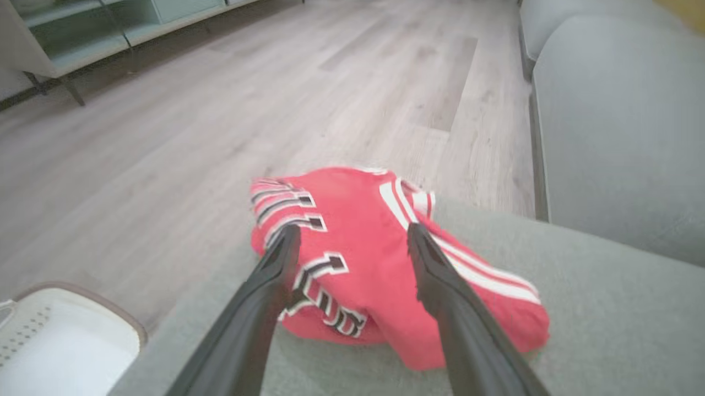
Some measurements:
From where this photo was taken, how far away is the pale wood floor at (165, 110)? Tell me briefly. The camera is 1.116 m from the pale wood floor at (165, 110).
What is the distance between the camera and the surface at (563, 93)? Tell me briefly. The depth is 0.764 m.
How far off is the surface at (324, 101) from whoever took this picture? Tell me briefly. Looks like 1.173 m.
